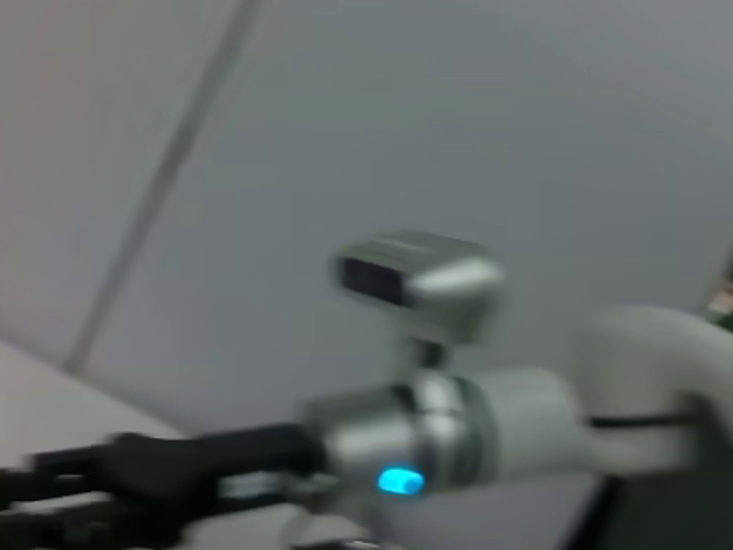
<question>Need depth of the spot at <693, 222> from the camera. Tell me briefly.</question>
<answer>Somewhere near 73.8 cm.</answer>
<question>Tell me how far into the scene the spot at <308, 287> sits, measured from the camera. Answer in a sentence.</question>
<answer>The camera is 76.2 cm from the spot at <308, 287>.</answer>
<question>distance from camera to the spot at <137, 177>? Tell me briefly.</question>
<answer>Looks like 75.5 cm.</answer>
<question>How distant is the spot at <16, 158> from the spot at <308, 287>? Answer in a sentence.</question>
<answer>My estimate is 23.1 cm.</answer>
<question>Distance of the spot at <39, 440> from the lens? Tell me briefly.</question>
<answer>About 65.7 cm.</answer>
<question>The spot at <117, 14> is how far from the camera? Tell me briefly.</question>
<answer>Estimated at 73.5 cm.</answer>
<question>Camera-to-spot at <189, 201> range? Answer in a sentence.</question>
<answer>I'd say 75.6 cm.</answer>
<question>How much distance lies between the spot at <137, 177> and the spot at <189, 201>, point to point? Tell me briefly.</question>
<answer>4.2 cm</answer>
